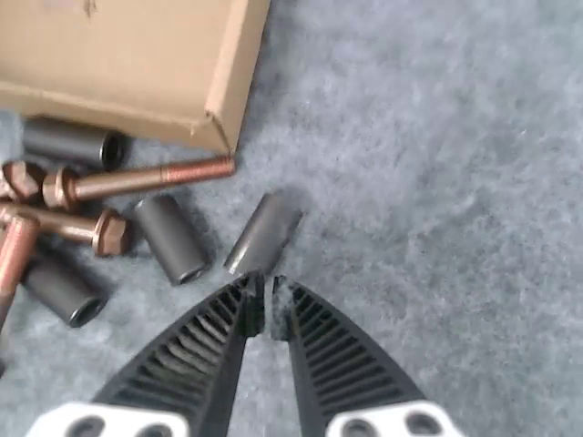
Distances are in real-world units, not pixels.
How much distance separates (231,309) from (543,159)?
0.470 feet

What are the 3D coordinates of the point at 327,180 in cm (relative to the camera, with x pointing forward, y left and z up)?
(17.5, -1.2, 1.6)

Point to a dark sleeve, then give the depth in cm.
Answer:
(265, 233), 15.8 cm

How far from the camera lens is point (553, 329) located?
159 millimetres

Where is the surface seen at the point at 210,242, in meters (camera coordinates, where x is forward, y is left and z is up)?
(0.172, 0.038, -0.010)

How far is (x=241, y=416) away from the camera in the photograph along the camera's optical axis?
158mm

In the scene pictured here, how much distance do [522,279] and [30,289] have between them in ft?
0.624

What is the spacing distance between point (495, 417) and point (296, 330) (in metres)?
0.100

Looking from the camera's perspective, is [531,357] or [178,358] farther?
[531,357]

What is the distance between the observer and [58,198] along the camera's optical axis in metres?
0.163

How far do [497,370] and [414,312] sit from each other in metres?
0.037

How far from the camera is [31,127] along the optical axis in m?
0.165

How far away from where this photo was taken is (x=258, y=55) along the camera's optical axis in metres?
0.184

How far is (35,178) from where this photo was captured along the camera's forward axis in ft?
0.548

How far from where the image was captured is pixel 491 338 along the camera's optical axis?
160mm

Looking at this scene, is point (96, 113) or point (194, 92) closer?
point (96, 113)

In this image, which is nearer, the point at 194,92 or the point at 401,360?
the point at 401,360

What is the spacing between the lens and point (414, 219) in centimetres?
17.0

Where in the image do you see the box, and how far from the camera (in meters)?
[239, 64], 0.151 meters
